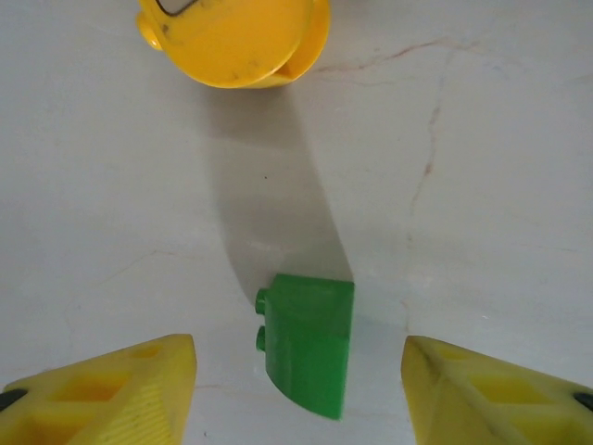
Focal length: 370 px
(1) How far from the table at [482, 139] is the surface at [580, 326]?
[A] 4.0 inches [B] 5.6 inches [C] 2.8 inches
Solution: [C]
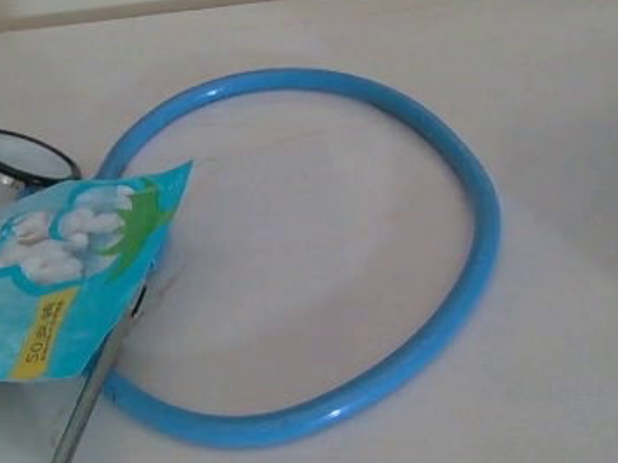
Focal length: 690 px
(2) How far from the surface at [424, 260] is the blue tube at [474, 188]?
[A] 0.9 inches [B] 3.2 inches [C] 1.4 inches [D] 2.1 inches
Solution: [C]
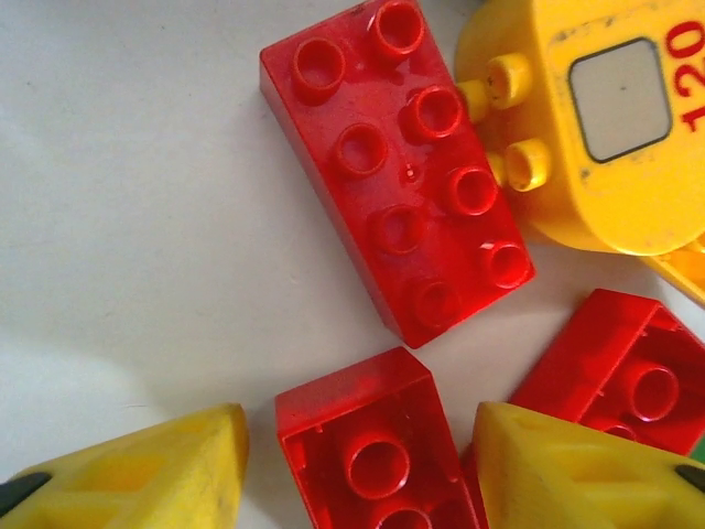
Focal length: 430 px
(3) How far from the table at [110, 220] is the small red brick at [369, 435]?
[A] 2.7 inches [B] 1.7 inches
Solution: [A]
